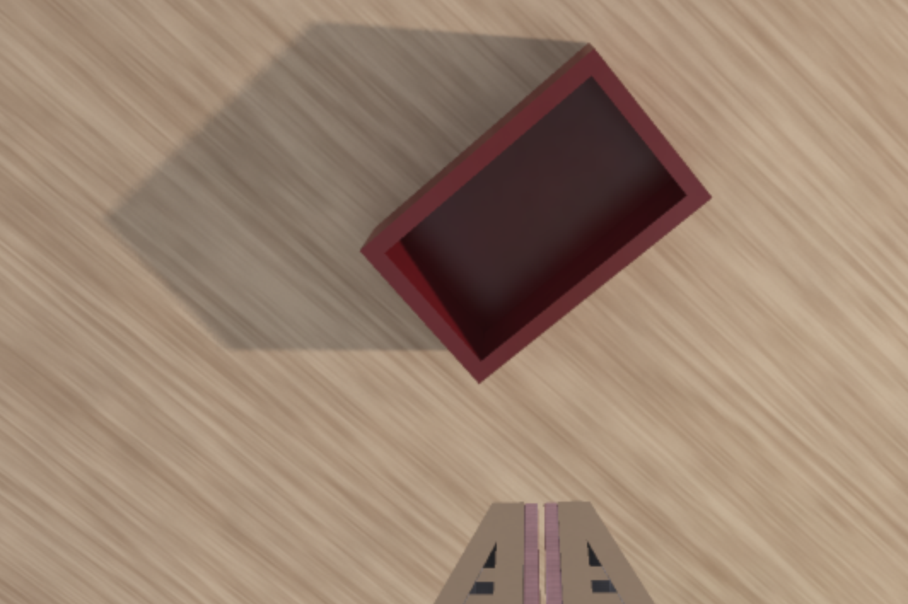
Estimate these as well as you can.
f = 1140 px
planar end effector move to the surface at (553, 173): right: 0.8 centimeters / up: 0.2 centimeters
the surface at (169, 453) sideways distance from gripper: left: 15.9 centimeters
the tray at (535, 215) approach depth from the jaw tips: 32.0 centimeters
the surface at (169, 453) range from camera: 50.3 centimeters
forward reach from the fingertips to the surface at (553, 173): 32.0 centimeters
